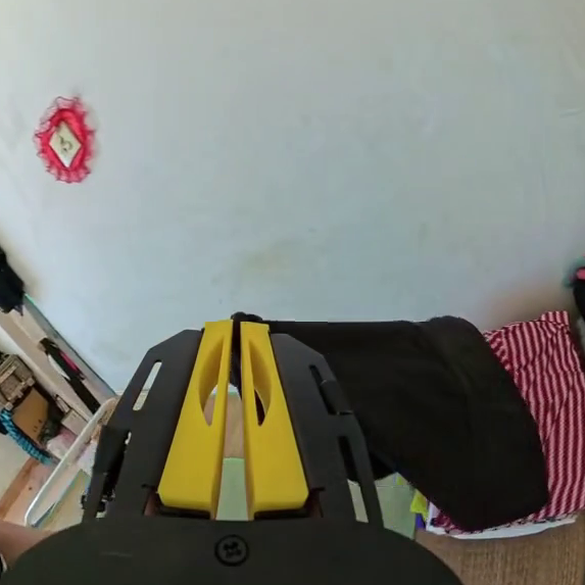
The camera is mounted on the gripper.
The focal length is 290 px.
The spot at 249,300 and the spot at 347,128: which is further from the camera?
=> The spot at 249,300
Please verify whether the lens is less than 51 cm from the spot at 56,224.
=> No
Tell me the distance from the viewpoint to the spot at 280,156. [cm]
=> 46.2 cm
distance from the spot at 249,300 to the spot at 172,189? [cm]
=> 29.9 cm
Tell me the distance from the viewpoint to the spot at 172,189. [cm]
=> 52.9 cm
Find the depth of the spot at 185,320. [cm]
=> 74.5 cm
